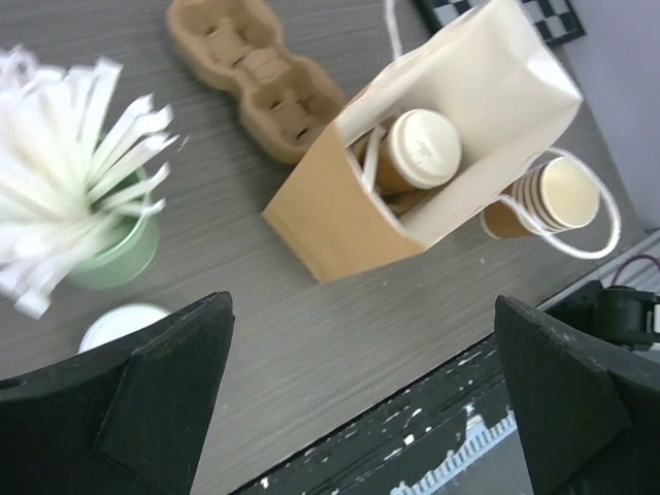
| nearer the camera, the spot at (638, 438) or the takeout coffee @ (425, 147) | The spot at (638, 438) |
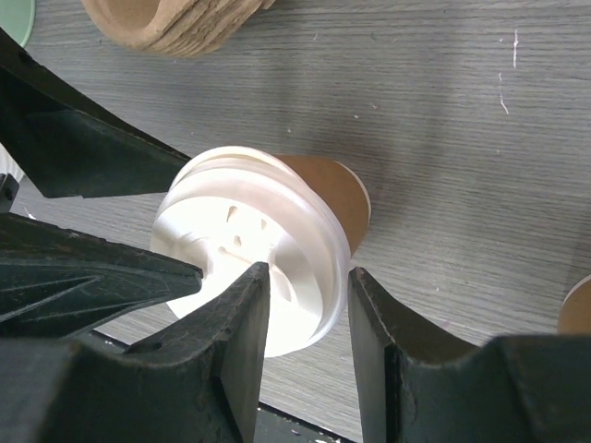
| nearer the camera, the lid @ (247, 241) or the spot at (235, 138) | The lid @ (247, 241) |
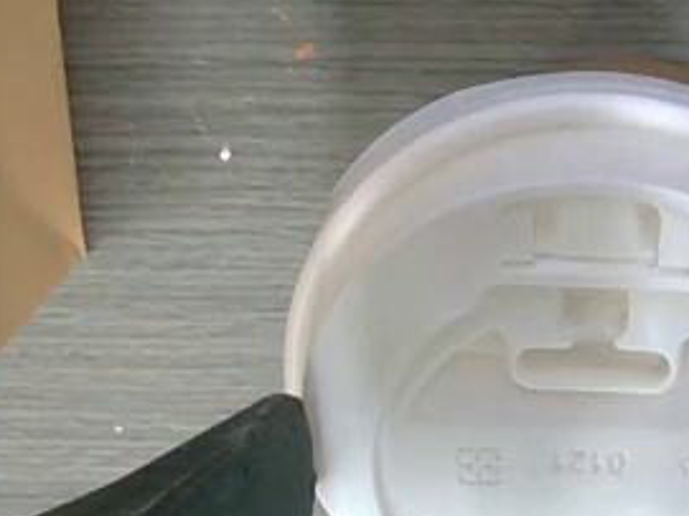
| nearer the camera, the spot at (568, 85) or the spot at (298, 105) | The spot at (568, 85) |
